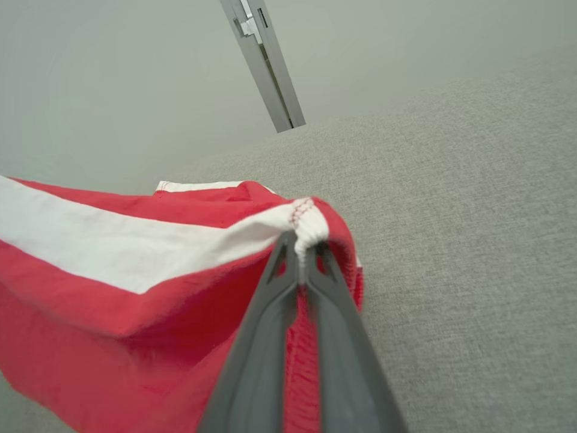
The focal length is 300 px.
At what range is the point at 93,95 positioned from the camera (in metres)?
0.711

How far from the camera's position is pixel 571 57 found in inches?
11.61

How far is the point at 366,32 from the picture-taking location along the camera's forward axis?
1.904ft

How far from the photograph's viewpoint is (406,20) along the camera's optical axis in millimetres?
561

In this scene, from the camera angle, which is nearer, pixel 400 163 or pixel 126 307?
pixel 126 307

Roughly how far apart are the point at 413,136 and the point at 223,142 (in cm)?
58.0

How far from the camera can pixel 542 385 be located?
0.117 metres

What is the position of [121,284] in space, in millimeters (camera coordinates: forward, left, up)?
(142, 80, -33)

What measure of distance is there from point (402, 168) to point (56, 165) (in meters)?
1.002

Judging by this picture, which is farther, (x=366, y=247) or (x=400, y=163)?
(x=400, y=163)

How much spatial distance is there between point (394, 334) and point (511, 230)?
93 millimetres

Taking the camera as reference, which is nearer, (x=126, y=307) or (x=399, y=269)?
(x=126, y=307)

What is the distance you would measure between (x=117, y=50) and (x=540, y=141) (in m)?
0.771

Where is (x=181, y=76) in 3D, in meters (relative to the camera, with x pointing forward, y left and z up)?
(0.665, 0.243, 0.318)

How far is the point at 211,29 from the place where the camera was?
59.9 cm

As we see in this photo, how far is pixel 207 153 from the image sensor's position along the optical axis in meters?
0.787

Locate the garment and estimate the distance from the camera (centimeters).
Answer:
(75, 288), 14.3 centimeters

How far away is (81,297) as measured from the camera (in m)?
0.140
